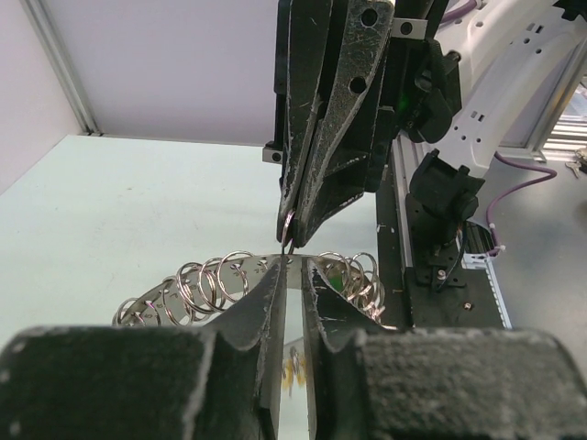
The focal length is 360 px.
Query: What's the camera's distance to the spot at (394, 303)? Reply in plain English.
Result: Along the camera's viewing axis, the spot at (394, 303) is 50 centimetres out.
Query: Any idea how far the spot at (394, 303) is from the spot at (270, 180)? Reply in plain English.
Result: The distance from the spot at (394, 303) to the spot at (270, 180) is 33 centimetres.
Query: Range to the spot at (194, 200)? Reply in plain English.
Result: Relative to the camera, the spot at (194, 200) sits at a depth of 65 centimetres.
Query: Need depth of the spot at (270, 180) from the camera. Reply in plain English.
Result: The camera's distance to the spot at (270, 180) comes out to 69 centimetres.
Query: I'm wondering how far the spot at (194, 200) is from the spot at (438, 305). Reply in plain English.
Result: The 3D distance between the spot at (438, 305) and the spot at (194, 200) comes to 44 centimetres.
